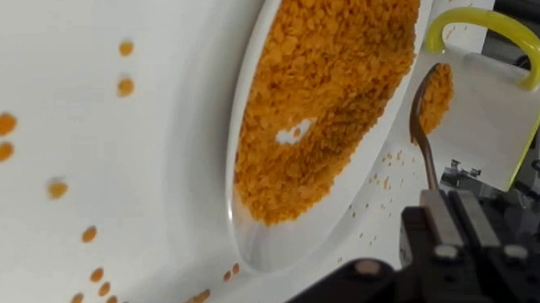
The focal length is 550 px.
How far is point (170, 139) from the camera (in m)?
0.165
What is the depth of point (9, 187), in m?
0.119
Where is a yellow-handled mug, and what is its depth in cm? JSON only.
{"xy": [481, 137], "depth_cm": 34.3}
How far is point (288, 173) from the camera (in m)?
0.237
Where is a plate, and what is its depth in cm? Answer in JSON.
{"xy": [274, 245], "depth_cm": 24.8}
